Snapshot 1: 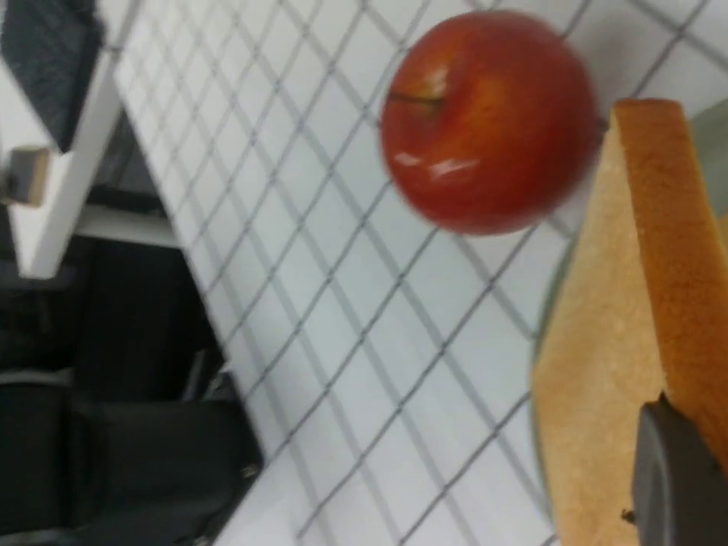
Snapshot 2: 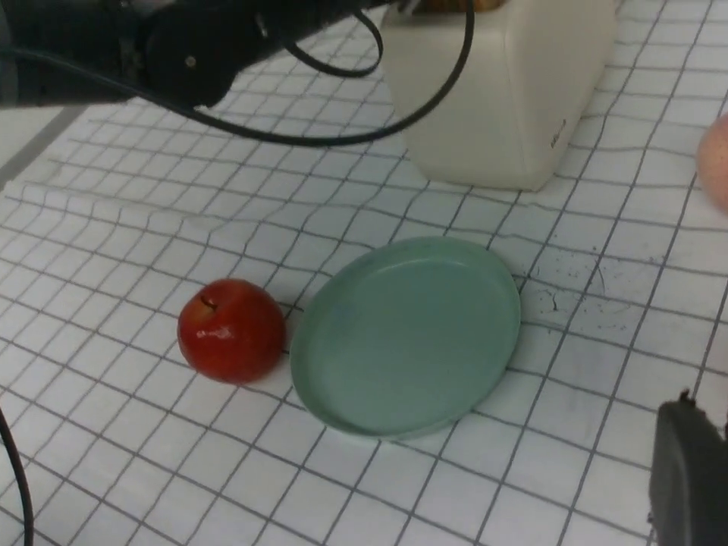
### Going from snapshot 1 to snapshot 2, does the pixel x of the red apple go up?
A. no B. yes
A.

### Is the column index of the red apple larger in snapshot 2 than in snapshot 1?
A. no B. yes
A.

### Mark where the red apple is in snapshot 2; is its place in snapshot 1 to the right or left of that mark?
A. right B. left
A.

